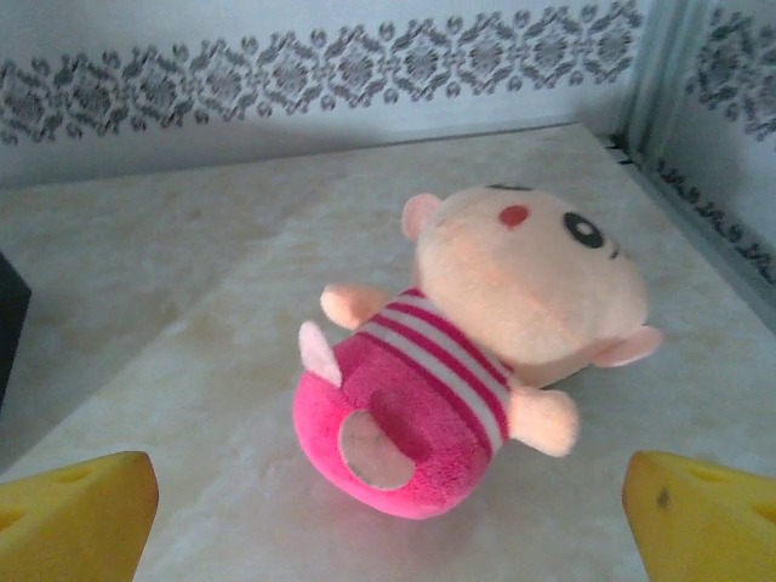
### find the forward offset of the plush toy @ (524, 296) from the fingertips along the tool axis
It's 4 in.

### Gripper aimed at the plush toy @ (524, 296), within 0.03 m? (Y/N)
N.

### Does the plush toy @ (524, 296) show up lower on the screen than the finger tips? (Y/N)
N.

